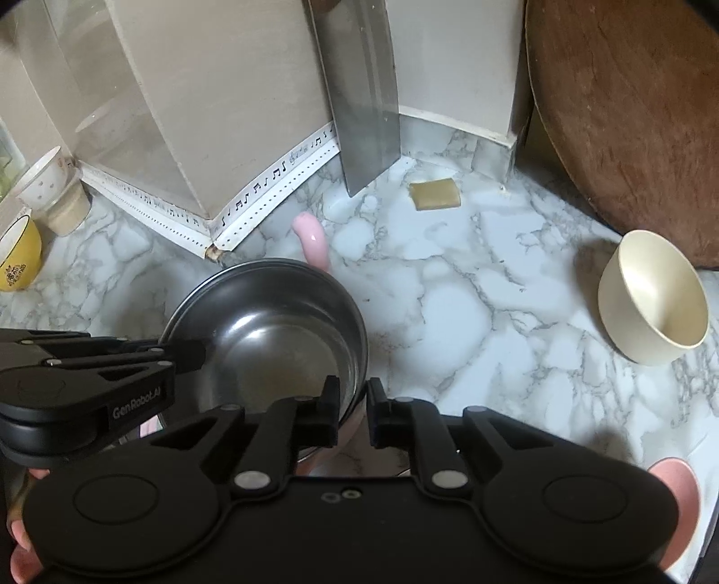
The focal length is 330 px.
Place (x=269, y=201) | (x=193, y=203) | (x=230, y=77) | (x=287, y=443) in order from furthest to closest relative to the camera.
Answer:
(x=269, y=201) > (x=193, y=203) > (x=230, y=77) > (x=287, y=443)

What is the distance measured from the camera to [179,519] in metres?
0.041

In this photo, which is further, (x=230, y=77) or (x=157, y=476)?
(x=230, y=77)

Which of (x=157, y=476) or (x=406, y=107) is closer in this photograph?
(x=157, y=476)

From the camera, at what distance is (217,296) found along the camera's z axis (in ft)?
0.602

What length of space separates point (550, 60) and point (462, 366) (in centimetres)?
26.0

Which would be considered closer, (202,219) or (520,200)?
(202,219)

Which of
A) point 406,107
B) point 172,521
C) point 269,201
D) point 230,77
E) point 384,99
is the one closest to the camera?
point 172,521

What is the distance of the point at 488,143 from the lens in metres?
0.292

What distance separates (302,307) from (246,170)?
12.8 centimetres

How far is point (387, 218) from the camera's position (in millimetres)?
313

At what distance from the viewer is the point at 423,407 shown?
0.095 metres

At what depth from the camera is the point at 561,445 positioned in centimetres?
6.2

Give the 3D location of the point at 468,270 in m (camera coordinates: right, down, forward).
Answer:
(0.098, -0.030, 0.273)

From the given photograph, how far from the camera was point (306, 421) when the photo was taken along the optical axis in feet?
0.309

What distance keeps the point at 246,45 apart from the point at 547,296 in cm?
30.4

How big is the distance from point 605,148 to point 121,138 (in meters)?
0.419

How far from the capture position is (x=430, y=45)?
244mm

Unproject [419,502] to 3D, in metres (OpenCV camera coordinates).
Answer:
(0.012, 0.035, 0.052)

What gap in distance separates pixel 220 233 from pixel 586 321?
30.8cm

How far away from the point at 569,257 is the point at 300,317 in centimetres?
25.5

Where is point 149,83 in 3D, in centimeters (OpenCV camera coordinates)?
(-11.6, -12.7, 13.2)

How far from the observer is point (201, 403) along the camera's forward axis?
17.8 centimetres
